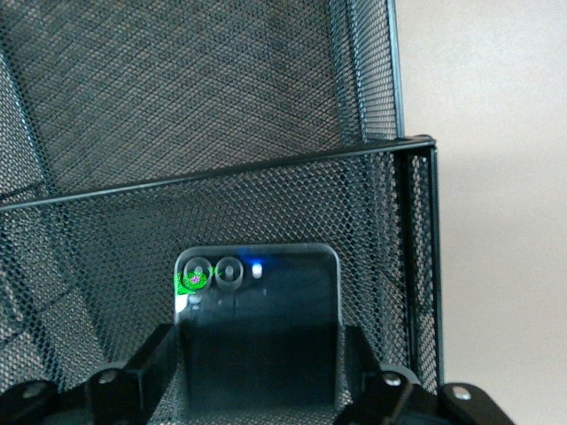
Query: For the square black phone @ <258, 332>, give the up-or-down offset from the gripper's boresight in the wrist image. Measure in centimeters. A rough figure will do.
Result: 1 centimeter up
